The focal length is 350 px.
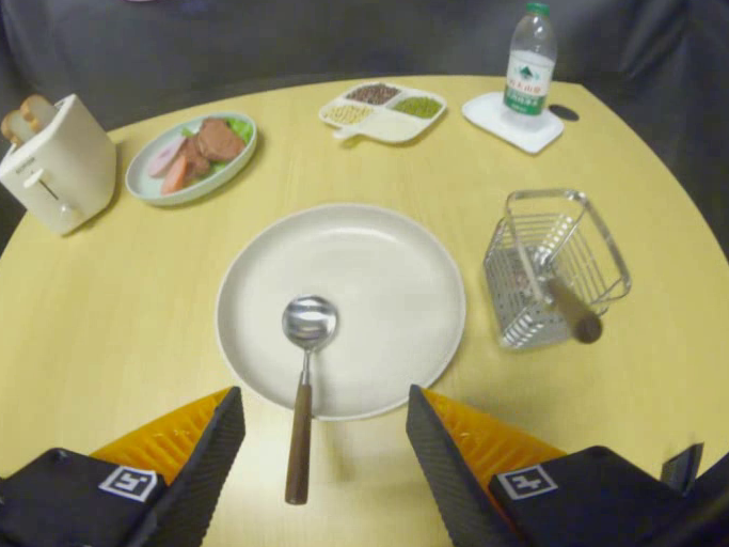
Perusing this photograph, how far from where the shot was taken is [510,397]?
0.806 ft

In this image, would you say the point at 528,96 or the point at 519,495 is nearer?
the point at 519,495

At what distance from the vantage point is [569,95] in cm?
53.3

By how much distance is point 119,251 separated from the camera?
37.7 cm

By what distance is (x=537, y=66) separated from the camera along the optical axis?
353 mm

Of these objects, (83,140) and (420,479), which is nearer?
(420,479)

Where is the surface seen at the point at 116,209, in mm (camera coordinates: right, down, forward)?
(-373, -110, 427)

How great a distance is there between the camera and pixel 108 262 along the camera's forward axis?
368 mm

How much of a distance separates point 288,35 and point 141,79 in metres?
0.379

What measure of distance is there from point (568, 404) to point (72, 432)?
1.605ft

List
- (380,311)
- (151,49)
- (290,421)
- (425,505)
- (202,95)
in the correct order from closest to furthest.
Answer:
(425,505) → (290,421) → (380,311) → (151,49) → (202,95)

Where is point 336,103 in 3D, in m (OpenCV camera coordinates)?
(-0.040, -0.320, 0.510)

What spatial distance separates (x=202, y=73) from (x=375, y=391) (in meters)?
0.797

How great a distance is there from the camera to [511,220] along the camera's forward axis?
22.7 cm

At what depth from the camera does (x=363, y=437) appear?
0.795 feet

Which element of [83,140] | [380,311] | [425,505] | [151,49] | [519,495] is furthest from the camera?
[151,49]

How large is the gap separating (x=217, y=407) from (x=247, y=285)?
0.206 metres

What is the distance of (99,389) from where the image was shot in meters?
0.272

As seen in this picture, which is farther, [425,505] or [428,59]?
[428,59]

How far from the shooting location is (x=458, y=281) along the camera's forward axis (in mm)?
283

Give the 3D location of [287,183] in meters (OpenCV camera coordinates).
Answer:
(-0.095, -0.130, 0.417)

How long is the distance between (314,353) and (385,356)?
5.9 cm

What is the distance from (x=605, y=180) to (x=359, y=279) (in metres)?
0.377
